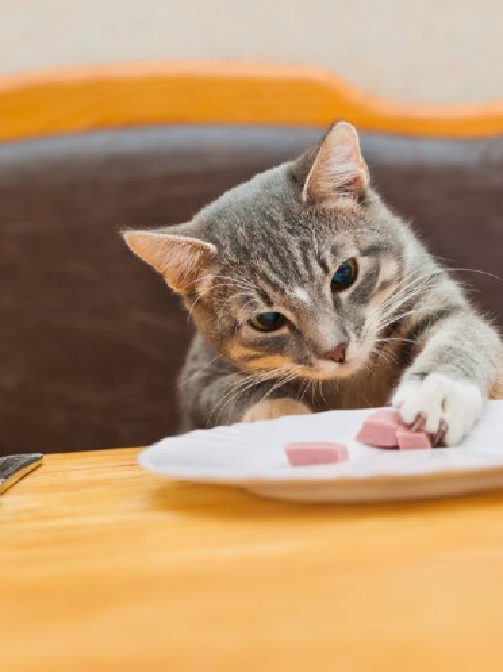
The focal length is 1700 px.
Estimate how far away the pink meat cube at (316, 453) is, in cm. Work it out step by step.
Edge pixels: (285, 455), (347, 452)
Real span ≈ 2.2 cm
Apparent span = sqrt((347 - 285)^2 + (455 - 452)^2) = 62 px
Depth = focal length * real span / apparent span = 1700 * 2.2 / 62 = 60.3 cm
